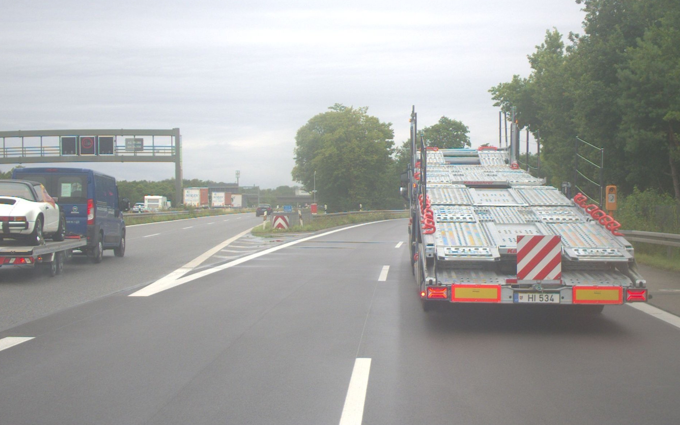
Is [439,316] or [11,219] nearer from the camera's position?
[439,316]

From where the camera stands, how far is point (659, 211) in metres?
42.9

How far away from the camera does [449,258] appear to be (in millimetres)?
14112

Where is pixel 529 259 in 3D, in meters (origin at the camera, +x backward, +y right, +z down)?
(-13.67, 2.08, 0.52)

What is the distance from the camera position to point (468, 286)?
13.6m

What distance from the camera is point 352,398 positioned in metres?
9.88

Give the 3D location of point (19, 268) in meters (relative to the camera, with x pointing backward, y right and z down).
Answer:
(-21.01, -5.43, 0.94)

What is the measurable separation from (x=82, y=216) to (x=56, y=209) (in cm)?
306

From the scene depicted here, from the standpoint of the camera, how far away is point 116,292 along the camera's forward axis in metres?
20.6

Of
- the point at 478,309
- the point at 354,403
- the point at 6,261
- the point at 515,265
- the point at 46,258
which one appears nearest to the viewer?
the point at 354,403

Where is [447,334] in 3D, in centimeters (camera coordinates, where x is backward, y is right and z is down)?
(-1349, 117, 131)

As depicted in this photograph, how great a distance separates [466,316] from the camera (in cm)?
1339

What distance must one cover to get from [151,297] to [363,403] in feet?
34.8

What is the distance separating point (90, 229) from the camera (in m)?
27.6

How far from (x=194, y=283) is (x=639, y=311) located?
11.4 meters

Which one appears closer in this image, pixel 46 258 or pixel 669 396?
pixel 669 396

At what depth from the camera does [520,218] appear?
57.6 feet

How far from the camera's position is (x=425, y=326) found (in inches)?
528

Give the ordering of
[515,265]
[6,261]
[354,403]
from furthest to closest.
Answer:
[6,261]
[515,265]
[354,403]

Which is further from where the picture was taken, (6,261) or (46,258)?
(46,258)

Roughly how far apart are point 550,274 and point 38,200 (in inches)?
521

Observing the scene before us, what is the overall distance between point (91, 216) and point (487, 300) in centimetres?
1600

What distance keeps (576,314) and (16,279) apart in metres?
11.3
